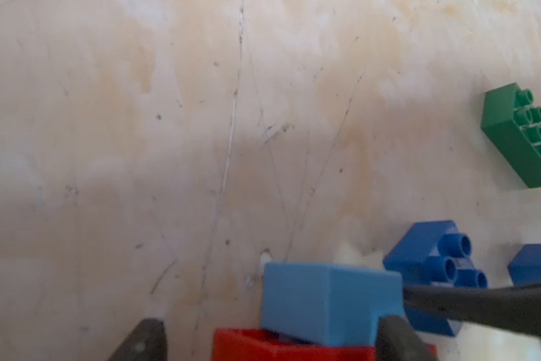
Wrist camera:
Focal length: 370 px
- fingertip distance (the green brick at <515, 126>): 204 millimetres
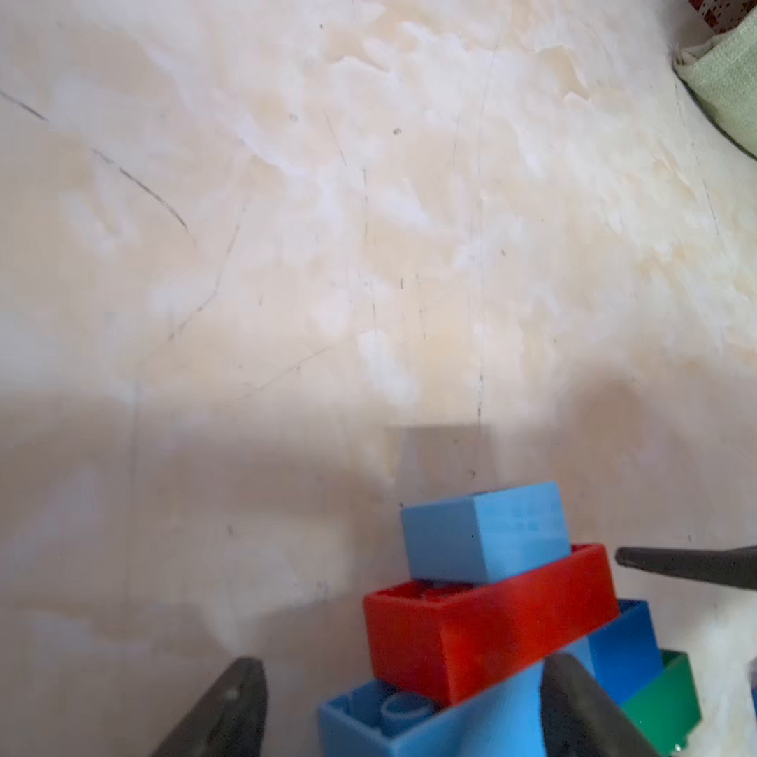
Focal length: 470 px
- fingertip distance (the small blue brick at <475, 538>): 34 millimetres
